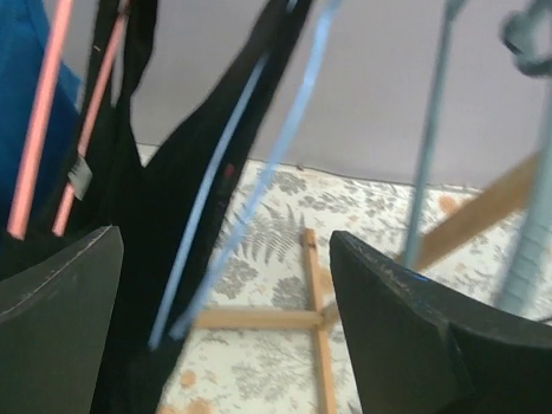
Checking: how far is the spot at (280, 189) from my camera right now?
approximately 74.1 cm
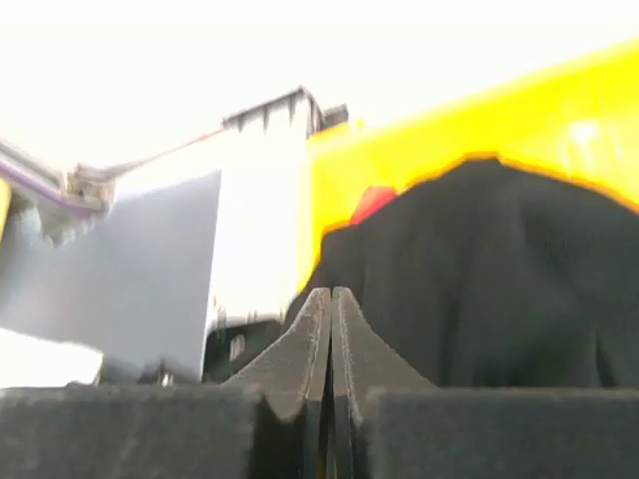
Checking: how far is the spot at (480, 206) from my camera right now?
approximately 22.9 cm
